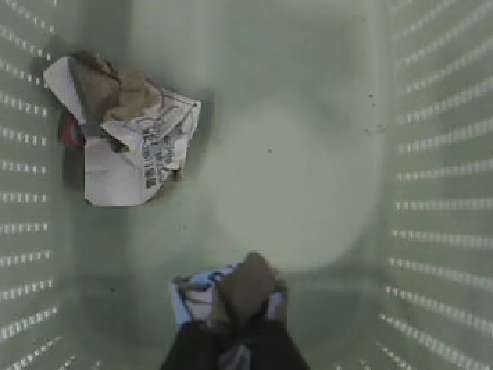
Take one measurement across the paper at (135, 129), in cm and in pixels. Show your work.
Real span ≈ 4.8 cm
Opposite edges: (115, 70), (157, 192)
Span in the image = √((157 - 115)² + (192 - 70)²) = 129 px
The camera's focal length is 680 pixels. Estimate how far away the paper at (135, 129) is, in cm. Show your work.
Distance = focal length · real span / span in the image = 680 · 4.8 / 129 = 25.3 cm
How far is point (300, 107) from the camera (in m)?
0.27
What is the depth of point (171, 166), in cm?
25.1
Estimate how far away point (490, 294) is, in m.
0.18
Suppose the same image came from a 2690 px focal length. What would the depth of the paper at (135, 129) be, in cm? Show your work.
Distance = focal length · real span / span in the image = 2690 · 4.8 / 129 = 100.1 cm
